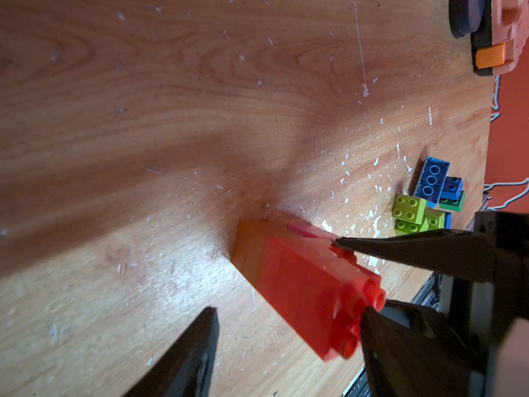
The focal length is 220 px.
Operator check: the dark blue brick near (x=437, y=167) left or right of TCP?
right
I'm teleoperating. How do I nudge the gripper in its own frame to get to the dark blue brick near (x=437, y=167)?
right: 21.8 cm; down: 2.9 cm; forward: 24.2 cm
